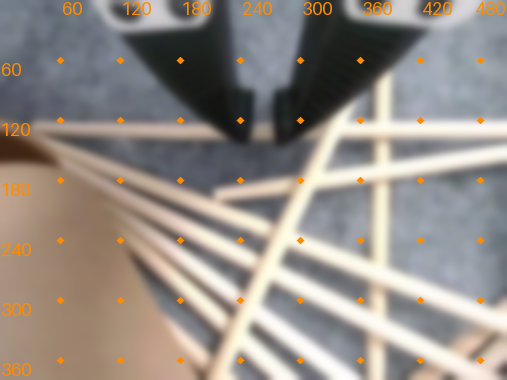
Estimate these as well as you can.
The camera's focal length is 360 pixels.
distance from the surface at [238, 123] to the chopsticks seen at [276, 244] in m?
About 0.040 m.
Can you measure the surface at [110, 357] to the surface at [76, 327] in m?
About 0.009 m.
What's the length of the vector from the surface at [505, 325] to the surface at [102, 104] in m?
About 0.153 m.
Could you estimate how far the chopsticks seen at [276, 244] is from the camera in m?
About 0.114 m.
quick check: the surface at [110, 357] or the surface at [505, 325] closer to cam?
The surface at [110, 357].
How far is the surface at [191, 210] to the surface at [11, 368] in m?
About 0.072 m.
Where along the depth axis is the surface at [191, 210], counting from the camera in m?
About 0.126 m.
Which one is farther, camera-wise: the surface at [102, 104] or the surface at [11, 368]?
The surface at [102, 104].
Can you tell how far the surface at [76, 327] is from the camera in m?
About 0.071 m.
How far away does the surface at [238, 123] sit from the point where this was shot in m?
About 0.110 m.
